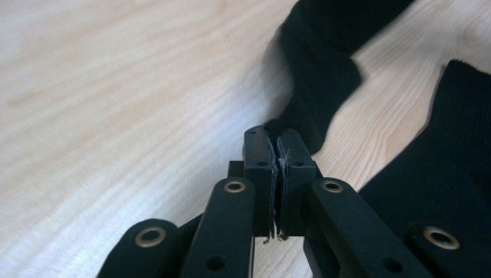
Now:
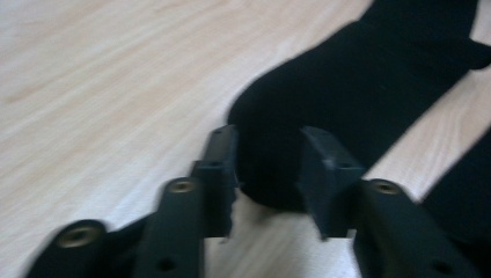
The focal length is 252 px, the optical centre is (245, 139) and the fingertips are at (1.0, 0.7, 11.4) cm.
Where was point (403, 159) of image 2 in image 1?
[341, 167]
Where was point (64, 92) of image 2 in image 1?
[62, 99]
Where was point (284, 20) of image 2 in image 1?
[255, 52]
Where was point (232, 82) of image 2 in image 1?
[209, 100]
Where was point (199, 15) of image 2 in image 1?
[185, 43]
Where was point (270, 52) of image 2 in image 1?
[242, 78]
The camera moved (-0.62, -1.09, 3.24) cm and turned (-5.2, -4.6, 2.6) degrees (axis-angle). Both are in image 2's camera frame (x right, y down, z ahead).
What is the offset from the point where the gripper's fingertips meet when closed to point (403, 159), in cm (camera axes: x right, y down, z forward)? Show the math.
Same point in image 1: (341, 167)
Lens distortion: small
Corrected for the turn = (341, 167) rotated by (5.2, 4.6, -2.6) degrees = (365, 140)
Disparity in x = 365 − 403 = -38 px
Pixels from centre = 365 − 245 = 120 px
Depth = (focal length × move right − pixels from centre × move ahead) / disparity = (252 × (-0.62) − 120 × 3.24) / (-38) = (-156.24 − 388.8) / (-38) = -545.04 / (-38) = 14.3 cm
Right of the camera = (x − centre x) × depth / focal length = (403 − 245) × 14.3 / 252 = 9.0 cm
Down from the camera = (y − centre y) × depth / focal length = (159 − 139) × 14.3 / 252 = 1.1 cm
Offset = (right, down, depth) − fingertips = (9.0, 1.1, 14.3) − (1.0, 0.7, 11.4) = (8.0, 0.4, 2.9) cm
Between the fingers? no
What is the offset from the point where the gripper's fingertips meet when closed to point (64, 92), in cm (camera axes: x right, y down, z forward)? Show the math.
Same point in image 1: (62, 99)
Lens distortion: small
Corrected for the turn = (62, 99) rotated by (5.2, 4.6, -2.6) degrees = (87, 86)
Disparity in x = 87 − 64 = 23 px
Pixels from centre = 87 − 245 = -158 px
Depth = (focal length × move right − pixels from centre × move ahead) / disparity = (252 × (-0.62) − (-158) × 3.24) / 23 = (-156.24 − (-511.92)) / 23 = 355.68 / 23 = 15.5 cm
Right of the camera ≈ -11.3 cm
Down from the camera ≈ -2.9 cm
Offset = (right, down, depth) − fingertips = (-11.3, -2.9, 15.5) − (1.0, 0.7, 11.4) = (-12.3, -3.6, 4.1) cm
Between the fingers? no
